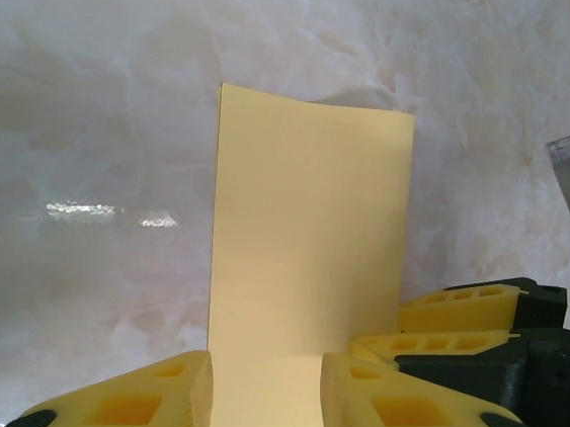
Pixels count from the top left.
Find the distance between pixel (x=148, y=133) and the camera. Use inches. 4.7 inches
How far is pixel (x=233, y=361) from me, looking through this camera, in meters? 0.144 meters
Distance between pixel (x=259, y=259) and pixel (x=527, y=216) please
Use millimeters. 227 millimeters
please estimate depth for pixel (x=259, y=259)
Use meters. 0.147 meters
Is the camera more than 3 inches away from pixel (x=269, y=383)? yes
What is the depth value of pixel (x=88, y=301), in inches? 4.4 inches
